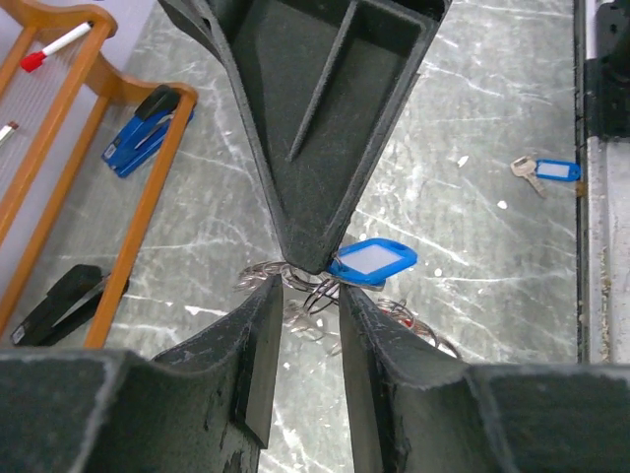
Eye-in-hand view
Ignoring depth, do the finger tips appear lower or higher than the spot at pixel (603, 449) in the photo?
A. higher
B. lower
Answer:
A
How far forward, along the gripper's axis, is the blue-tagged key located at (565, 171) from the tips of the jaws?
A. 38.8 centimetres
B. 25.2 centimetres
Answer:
B
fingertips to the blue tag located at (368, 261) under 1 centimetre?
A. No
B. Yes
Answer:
A
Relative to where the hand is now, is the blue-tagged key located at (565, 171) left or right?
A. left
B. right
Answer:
B
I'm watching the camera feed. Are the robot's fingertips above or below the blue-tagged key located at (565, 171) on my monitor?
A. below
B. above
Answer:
A
